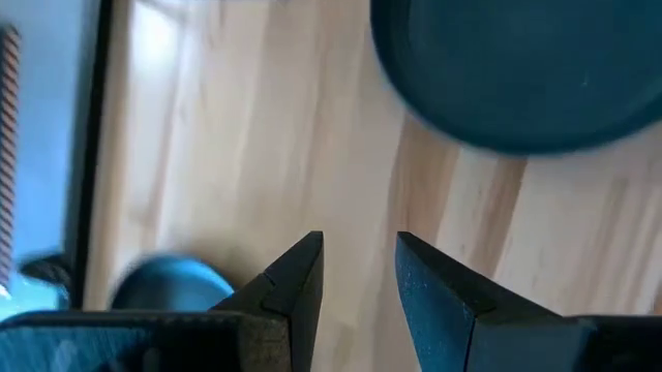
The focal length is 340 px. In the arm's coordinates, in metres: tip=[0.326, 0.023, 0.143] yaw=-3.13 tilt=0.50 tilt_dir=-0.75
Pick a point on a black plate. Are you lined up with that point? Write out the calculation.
Black plate: at (524, 73)
Where the gripper would land: (422, 211)
Error right in the picture ~ 0.066 m
Error up in the picture ~ 0.091 m
Picture right, in the arm's axes = (cos(yaw), sin(yaw)) = (cos(-3.13), sin(-3.13)) = (-1.000, -0.012)
Picture up, in the arm's axes = (-sin(yaw), cos(yaw)) = (0.012, -1.000)
Move = error right * picture right + error up * picture up = 0.066 * (-1.000, -0.012) + 0.091 * (0.012, -1.000) = (-0.065, -0.092) m
Target = tip + move = (0.326, 0.023) + (-0.065, -0.092) = (0.261, -0.069) m
Distance to move = sqrt((-0.065)**2 + (-0.092)**2) = 0.113 m
Lined up (within 0.02 m)? 0.113 >= 0.02, so no
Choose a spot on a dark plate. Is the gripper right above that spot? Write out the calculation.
Dark plate: at (173, 283)
Where the gripper would land: (422, 211)
Error right in the picture ~ -0.244 m
Error up in the picture ~ -0.078 m
Picture right, in the arm's axes = (cos(yaw), sin(yaw)) = (cos(-3.13), sin(-3.13)) = (-1.000, -0.012)
Picture up, in the arm's axes = (-sin(yaw), cos(yaw)) = (0.012, -1.000)
Move = error right * picture right + error up * picture up = -0.244 * (-1.000, -0.012) + (-0.078) * (0.012, -1.000) = (0.243, 0.081) m
Target = tip + move = (0.326, 0.023) + (0.243, 0.081) = (0.569, 0.104) m
Distance to move = sqrt(0.243**2 + 0.081**2) = 0.256 m
Lined up (within 0.02 m)? 0.256 >= 0.02, so no
